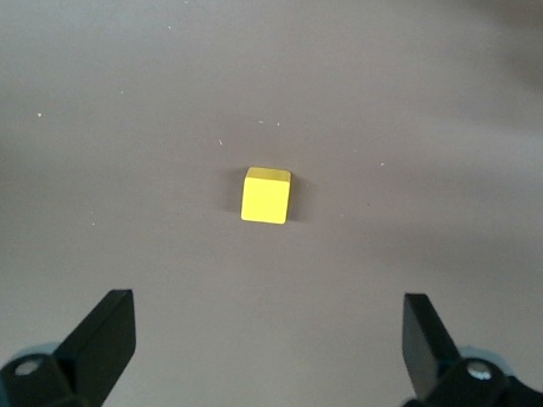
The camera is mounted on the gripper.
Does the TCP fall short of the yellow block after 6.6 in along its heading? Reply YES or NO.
YES

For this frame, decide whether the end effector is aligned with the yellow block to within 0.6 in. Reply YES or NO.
NO

